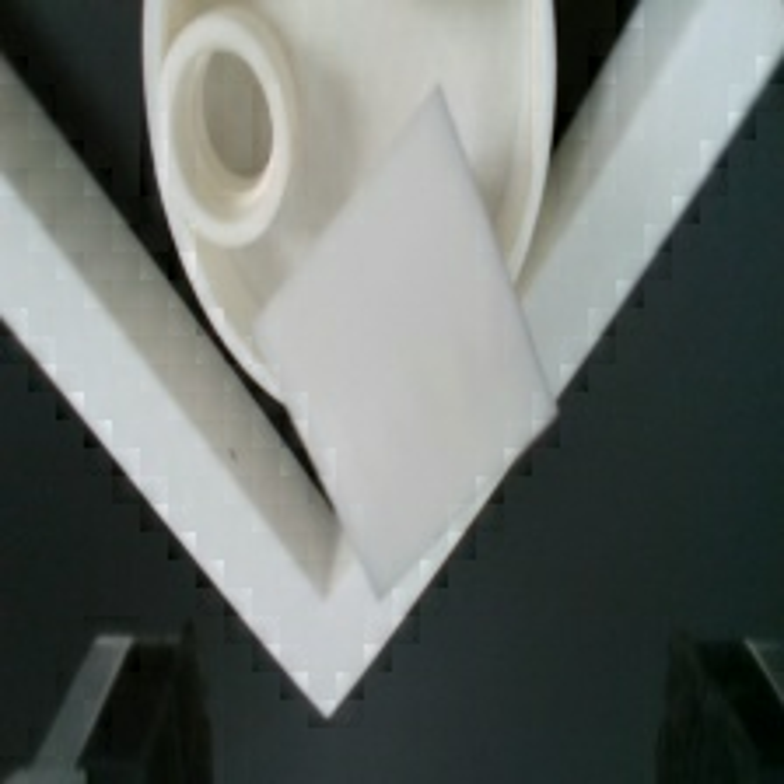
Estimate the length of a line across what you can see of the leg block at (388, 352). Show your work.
True size ≈ 3.7 cm
Edges: (283, 397), (512, 301)
Apparent size = √((512 - 283)² + (397 - 301)²) = 248 px
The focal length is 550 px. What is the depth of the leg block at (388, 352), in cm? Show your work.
Depth = focal length · true size / apparent size = 550 · 3.7 / 248 = 8.2 cm
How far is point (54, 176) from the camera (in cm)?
15.5
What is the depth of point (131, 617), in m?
0.21
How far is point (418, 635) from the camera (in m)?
0.21
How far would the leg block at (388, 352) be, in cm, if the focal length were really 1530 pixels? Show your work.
Depth = focal length · true size / apparent size = 1530 · 3.7 / 248 = 22.8 cm
